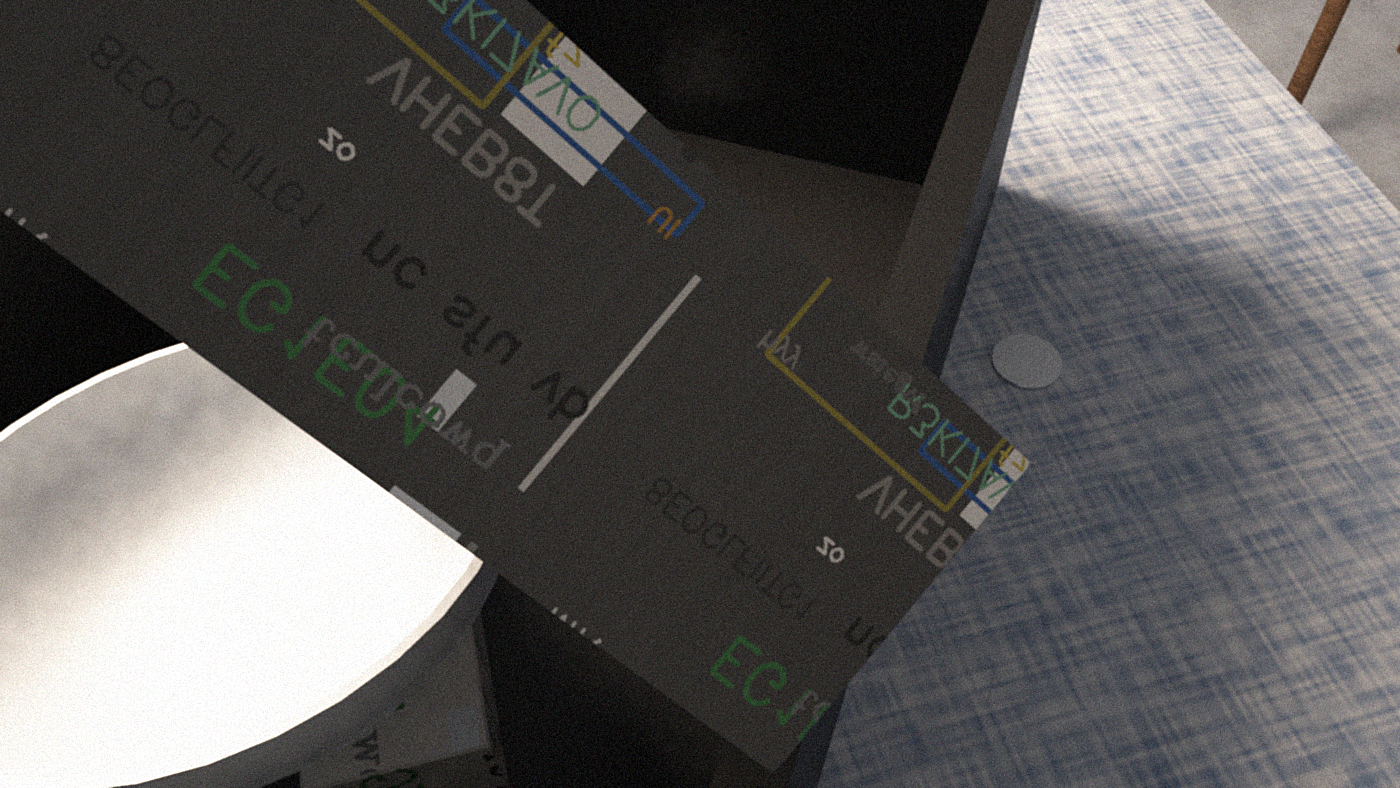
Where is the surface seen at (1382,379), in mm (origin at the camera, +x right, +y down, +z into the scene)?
(246, -5, 432)

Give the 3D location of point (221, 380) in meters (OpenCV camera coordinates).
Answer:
(-0.144, -0.004, 0.360)

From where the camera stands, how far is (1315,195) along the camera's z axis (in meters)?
0.491

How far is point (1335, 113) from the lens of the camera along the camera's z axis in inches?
73.44

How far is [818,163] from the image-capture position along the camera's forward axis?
503 mm

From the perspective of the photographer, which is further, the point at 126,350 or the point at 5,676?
the point at 126,350

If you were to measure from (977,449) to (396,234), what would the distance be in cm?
8.4

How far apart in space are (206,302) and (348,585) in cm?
20.1

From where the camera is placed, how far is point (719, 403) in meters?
0.160

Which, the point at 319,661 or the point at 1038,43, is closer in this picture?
the point at 319,661

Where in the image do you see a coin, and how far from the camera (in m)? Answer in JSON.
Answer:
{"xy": [1026, 362], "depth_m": 0.437}

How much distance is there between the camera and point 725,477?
162mm

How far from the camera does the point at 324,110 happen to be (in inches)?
5.57

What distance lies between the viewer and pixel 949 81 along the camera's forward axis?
1.481 ft

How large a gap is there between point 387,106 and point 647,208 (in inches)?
1.33

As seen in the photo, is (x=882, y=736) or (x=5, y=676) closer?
(x=5, y=676)

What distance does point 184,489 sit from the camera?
1.164 ft

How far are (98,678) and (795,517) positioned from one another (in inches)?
9.11
